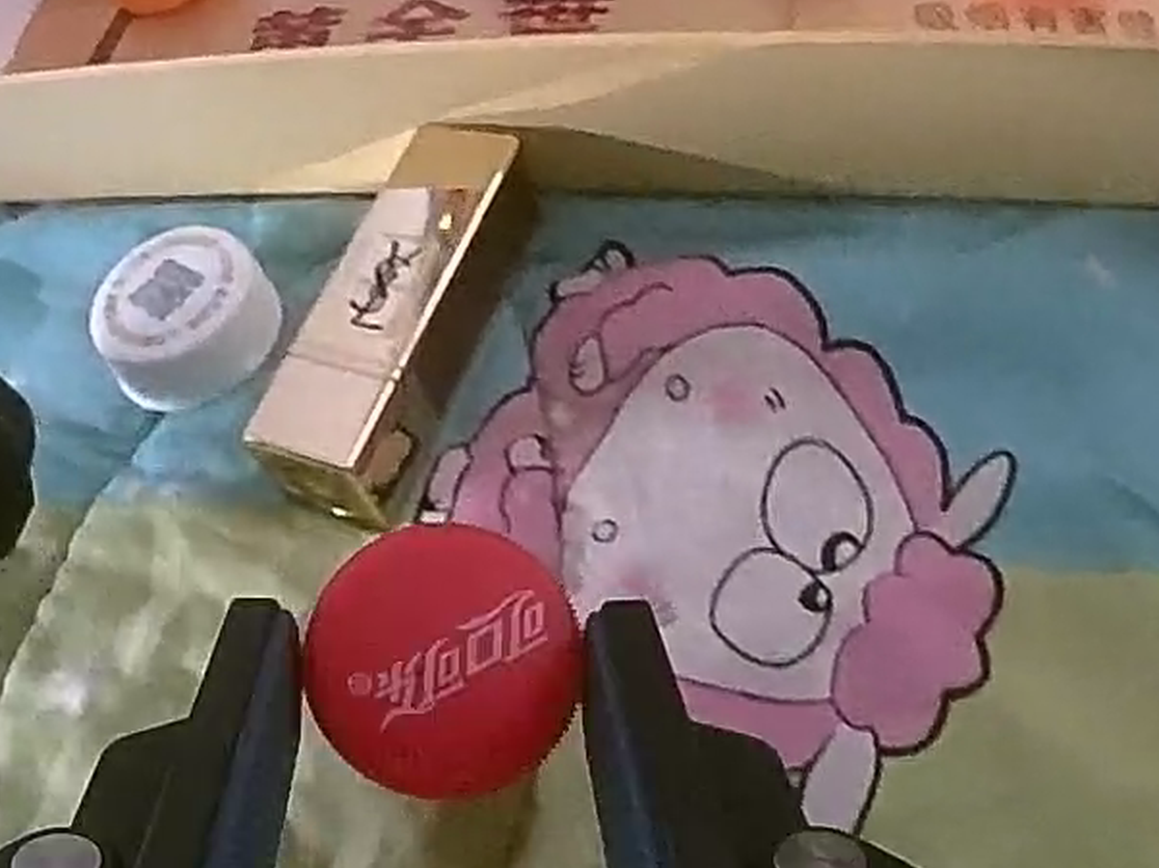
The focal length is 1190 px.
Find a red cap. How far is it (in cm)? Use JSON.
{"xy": [444, 645], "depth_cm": 11.5}
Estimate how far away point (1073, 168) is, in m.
0.159
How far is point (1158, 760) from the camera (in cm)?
11.4
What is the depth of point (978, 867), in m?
0.114
